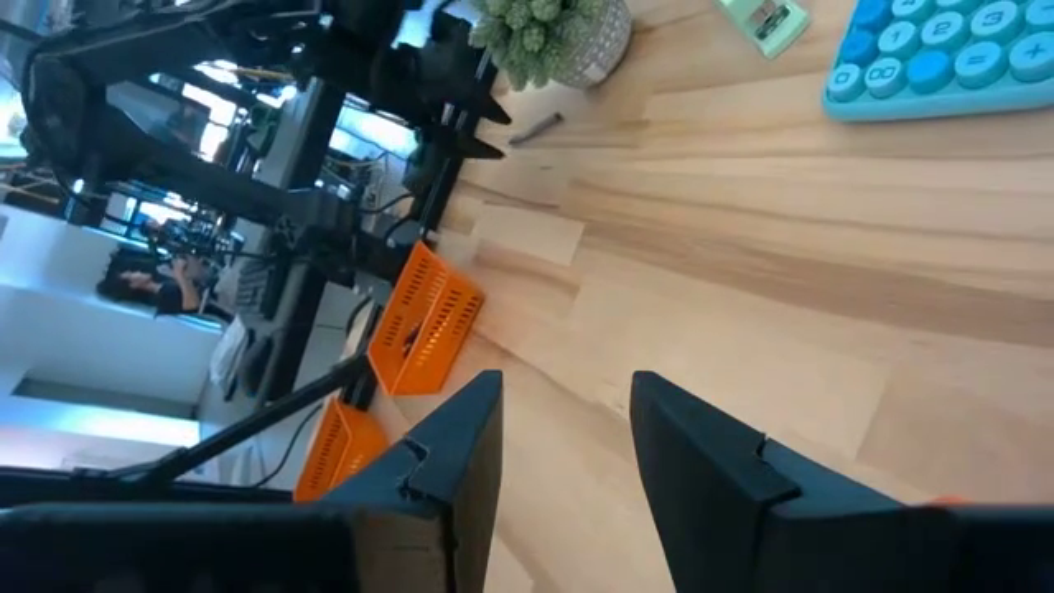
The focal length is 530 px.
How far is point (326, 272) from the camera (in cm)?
68.6
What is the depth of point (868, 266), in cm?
27.4
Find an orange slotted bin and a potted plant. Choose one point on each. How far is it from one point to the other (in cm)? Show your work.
Orange slotted bin: at (359, 445), depth ~ 62.7 cm
Potted plant: at (554, 40), depth ~ 45.4 cm
Offset across the image ~ 45.1 cm
Depth offset = 62.7 - 45.4 = 17.3 cm
Distance = sqrt(offset across the image**2 + depth offset**2) = sqrt(45.1**2 + 17.3**2) = 48.3 cm
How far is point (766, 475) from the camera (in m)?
0.064
